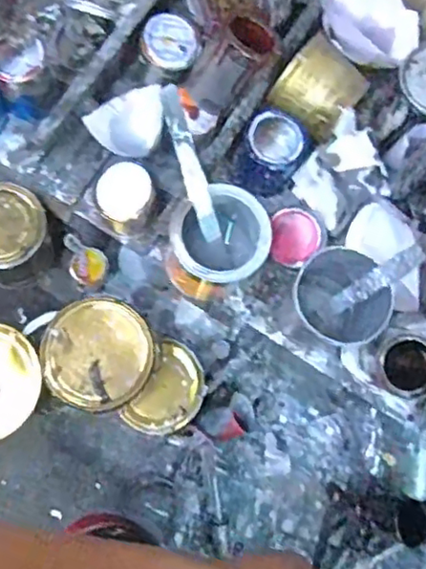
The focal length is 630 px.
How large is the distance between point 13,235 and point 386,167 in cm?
69.6

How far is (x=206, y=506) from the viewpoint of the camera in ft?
4.151

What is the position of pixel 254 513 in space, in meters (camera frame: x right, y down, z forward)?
(0.080, 0.443, 1.281)

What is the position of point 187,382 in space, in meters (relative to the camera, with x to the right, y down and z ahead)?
(-0.044, 0.168, 1.120)

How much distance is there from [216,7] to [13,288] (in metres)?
0.852

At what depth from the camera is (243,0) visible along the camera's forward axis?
70.3 cm

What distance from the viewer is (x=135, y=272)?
1.337 metres

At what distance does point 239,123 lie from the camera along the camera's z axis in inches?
30.28

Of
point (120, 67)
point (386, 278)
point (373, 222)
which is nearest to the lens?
point (386, 278)

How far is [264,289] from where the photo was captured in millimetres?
810

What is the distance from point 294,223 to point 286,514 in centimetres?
77.1

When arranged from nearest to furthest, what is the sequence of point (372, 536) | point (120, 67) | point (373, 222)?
point (373, 222) → point (120, 67) → point (372, 536)

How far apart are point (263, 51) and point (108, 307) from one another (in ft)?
1.404

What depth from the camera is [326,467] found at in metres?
1.307

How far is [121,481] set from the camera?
50.11 inches

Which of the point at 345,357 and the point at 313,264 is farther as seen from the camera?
the point at 345,357

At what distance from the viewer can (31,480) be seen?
1266 mm

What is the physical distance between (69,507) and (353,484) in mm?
556

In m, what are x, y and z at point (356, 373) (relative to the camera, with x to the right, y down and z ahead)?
(0.175, 0.107, 0.790)

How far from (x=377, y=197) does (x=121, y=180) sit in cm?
32.0

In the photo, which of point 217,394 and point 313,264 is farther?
point 217,394

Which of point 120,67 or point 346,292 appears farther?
point 120,67

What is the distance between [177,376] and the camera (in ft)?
3.679
